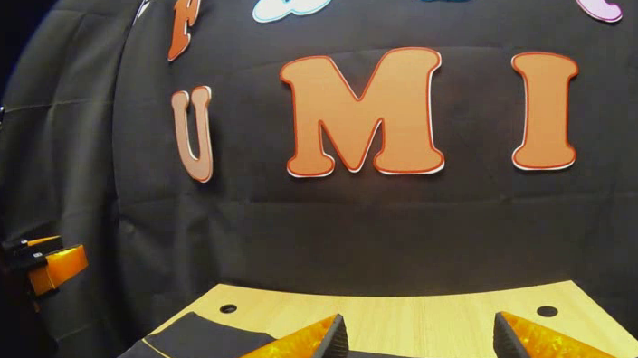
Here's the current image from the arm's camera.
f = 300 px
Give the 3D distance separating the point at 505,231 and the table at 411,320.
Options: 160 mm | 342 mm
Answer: 342 mm
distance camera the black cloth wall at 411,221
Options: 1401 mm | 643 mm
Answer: 643 mm
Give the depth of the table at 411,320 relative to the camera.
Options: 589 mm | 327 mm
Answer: 589 mm
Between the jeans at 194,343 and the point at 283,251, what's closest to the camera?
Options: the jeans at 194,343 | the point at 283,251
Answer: the jeans at 194,343
